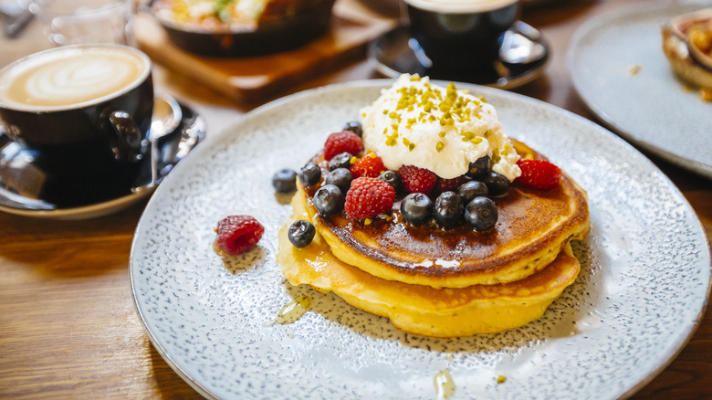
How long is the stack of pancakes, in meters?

Roughly 0.131 metres.

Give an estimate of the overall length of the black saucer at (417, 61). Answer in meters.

It comes to about 0.130 metres.

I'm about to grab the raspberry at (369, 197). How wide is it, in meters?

It measures about 0.019 metres.

